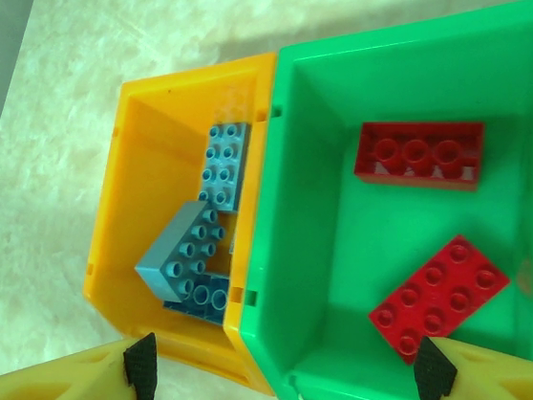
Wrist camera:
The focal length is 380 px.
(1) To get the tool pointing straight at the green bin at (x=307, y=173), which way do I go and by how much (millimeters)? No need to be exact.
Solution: 13 millimeters to the right; 6 millimeters up
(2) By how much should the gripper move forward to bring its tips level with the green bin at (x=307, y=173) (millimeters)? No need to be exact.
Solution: 119 millimeters
